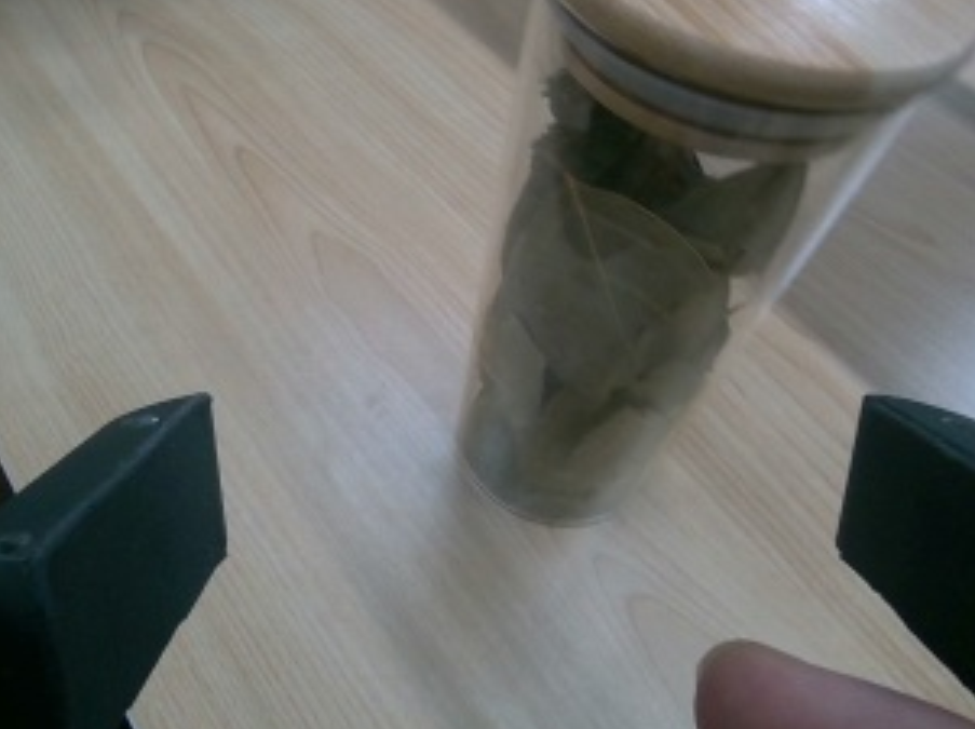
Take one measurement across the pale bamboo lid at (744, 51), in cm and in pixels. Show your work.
Actual size ≈ 5.4 cm
Opposite edges: (613, 51), (973, 51)
Apparent size = 973 − 613 = 360 px
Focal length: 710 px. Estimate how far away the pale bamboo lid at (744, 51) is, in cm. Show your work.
Depth = focal length × actual size / apparent size = 710 × 5.4 / 360 = 10.7 cm
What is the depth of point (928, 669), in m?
0.232
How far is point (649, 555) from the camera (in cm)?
24.8
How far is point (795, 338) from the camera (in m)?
0.313
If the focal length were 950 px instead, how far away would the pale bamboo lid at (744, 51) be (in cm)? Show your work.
Depth = focal length × actual size / apparent size = 950 × 5.4 / 360 = 14.2 cm
